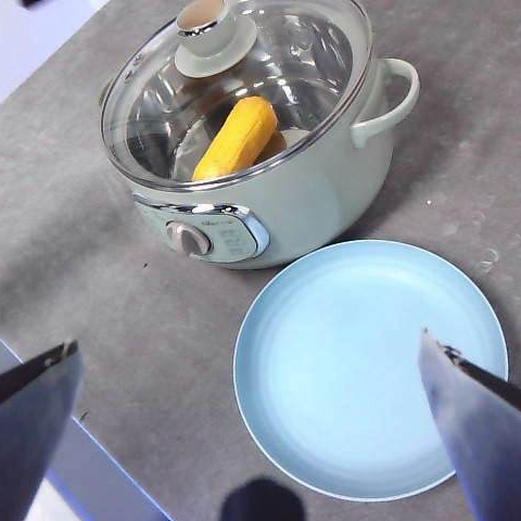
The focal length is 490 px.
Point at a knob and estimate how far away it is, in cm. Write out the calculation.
Pixel: (187, 239)
Edges: (166, 230), (210, 249)
Size in pixels = √((210 − 166)² + (249 − 230)²) = 48 px
Physical size ≈ 3.9 cm
Distance = focal length × physical size / size in pixels = 490 × 3.9 / 48 = 39.8 cm
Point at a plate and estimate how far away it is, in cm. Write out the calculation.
Pixel: (331, 401)
Edges: (301, 482), (427, 252)
Size in pixels = √((427 − 301)² + (482 − 252)²) = 262 px
Physical size ≈ 19.8 cm
Distance = focal length × physical size / size in pixels = 490 × 19.8 / 262 = 37.0 cm
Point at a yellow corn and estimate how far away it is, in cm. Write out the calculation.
Pixel: (250, 125)
Edges: (218, 133), (257, 157)
Size in pixels = √((257 − 218)² + (157 − 133)²) = 46 px
Physical size ≈ 4.2 cm
Distance = focal length × physical size / size in pixels = 490 × 4.2 / 46 = 44.7 cm
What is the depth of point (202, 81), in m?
0.500
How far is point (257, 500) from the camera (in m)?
0.357
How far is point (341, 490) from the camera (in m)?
0.326
